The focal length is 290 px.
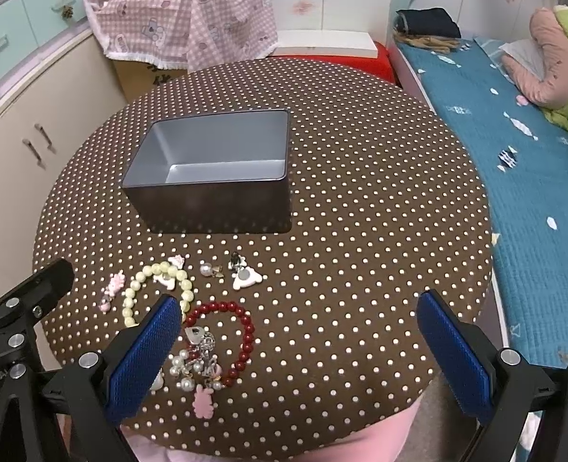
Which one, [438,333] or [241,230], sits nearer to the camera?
[438,333]

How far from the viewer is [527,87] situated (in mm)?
876

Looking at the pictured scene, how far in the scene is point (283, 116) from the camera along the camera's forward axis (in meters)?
0.266

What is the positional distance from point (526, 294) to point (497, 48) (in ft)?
4.749

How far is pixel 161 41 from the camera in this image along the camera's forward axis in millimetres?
800

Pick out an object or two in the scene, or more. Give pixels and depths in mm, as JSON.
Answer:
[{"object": "tabletop", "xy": [348, 210], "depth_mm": 277}]

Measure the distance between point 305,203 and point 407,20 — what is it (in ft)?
4.531

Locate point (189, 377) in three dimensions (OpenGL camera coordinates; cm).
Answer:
(-7.3, -11.2, -19.9)

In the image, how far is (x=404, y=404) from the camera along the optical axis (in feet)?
0.579

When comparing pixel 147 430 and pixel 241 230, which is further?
pixel 241 230

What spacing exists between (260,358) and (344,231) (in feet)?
0.434

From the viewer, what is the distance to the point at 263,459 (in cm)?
16.3

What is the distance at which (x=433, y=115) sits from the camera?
0.360 m

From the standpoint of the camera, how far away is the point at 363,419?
0.572 ft

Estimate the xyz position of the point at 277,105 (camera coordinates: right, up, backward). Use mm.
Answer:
(-10, 173, -385)

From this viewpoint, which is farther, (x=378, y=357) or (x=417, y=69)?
(x=417, y=69)

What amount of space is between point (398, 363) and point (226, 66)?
528 mm

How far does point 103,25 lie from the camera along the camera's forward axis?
750 millimetres
